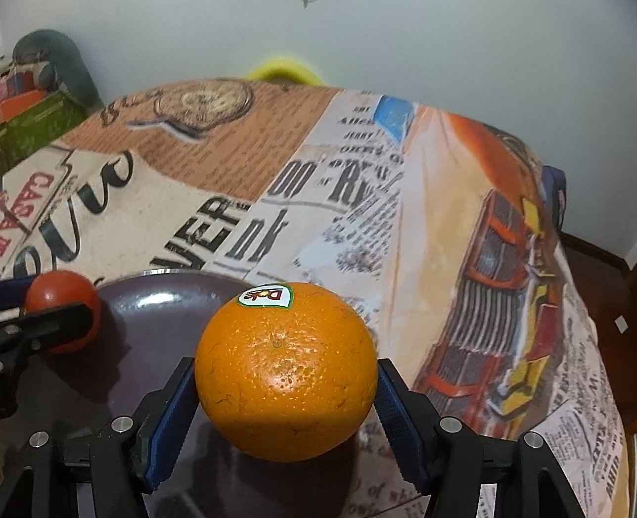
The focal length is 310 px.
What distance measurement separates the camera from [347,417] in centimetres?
8.5

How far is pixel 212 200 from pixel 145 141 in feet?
0.380

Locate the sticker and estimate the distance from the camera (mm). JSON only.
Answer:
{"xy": [265, 297], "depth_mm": 100}

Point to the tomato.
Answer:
(62, 302)

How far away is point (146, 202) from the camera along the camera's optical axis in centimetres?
24.7

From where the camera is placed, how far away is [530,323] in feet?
0.601

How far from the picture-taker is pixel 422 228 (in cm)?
22.8

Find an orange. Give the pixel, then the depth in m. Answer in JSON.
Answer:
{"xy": [287, 371], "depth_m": 0.082}

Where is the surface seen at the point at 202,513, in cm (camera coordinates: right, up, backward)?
(-4.8, -11.2, -9.3)

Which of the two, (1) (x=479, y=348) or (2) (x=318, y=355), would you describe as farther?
(1) (x=479, y=348)

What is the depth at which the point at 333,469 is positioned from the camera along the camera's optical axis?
113mm

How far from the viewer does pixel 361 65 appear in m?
0.929

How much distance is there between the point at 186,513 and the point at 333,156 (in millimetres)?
302

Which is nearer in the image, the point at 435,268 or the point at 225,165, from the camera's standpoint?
the point at 435,268

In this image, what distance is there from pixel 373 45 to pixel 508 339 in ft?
3.469

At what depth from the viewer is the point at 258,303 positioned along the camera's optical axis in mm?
97

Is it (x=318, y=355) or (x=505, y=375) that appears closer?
(x=318, y=355)

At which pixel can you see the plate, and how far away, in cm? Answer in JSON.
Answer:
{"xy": [155, 302], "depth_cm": 16.7}

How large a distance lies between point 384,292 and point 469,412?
0.093 meters

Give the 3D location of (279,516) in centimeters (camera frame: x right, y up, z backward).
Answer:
(-1.4, -10.9, -9.6)

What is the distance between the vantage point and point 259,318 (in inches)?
3.61
